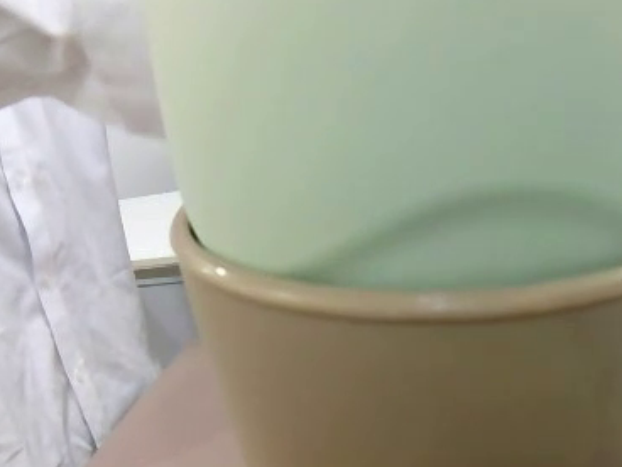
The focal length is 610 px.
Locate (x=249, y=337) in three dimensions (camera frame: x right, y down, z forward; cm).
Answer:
(-0.7, 1.2, 6.8)

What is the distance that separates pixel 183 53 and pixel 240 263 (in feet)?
0.078

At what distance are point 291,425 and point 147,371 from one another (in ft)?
2.256

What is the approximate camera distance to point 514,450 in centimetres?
6.2

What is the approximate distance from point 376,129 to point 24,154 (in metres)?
0.572

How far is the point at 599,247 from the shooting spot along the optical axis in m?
0.057

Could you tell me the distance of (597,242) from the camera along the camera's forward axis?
0.057 metres

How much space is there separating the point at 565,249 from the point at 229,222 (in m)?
0.036

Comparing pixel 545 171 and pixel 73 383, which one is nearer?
pixel 545 171

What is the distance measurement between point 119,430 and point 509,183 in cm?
57.2

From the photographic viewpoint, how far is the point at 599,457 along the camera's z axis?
0.064 m

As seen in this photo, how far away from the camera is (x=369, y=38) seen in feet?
0.173

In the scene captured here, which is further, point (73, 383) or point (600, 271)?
point (73, 383)

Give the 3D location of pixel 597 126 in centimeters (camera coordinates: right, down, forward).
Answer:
(2.7, -1.1, 5.3)

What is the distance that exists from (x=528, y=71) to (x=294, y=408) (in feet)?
0.145

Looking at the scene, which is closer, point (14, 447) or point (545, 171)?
point (545, 171)

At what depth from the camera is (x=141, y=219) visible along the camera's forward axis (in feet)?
4.844

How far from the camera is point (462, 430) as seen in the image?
6.1 cm

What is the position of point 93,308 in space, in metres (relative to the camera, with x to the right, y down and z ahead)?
(-0.237, 0.078, 0.634)

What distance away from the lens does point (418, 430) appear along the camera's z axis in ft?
0.205

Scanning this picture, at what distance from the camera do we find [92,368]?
61.9 cm
